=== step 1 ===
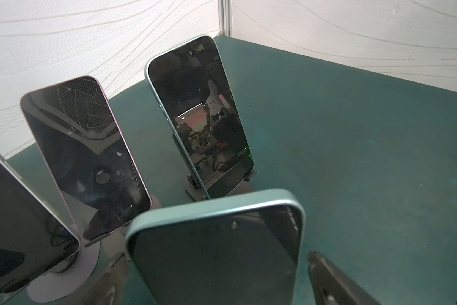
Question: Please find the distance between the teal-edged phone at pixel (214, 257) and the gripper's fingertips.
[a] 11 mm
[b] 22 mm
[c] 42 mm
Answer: b

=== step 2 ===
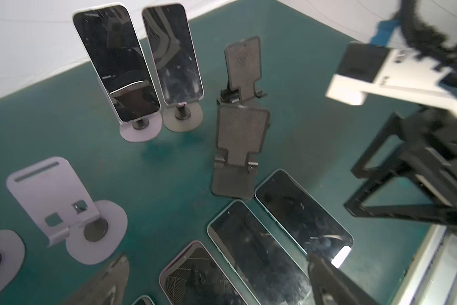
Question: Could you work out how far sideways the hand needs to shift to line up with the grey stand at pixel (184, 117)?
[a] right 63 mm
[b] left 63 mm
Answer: b

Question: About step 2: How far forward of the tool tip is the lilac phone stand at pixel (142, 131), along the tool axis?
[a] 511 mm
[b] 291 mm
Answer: b

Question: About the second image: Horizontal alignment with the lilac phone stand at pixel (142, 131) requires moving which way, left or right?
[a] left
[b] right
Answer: a

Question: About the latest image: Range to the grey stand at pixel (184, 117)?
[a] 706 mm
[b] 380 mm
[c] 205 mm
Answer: b

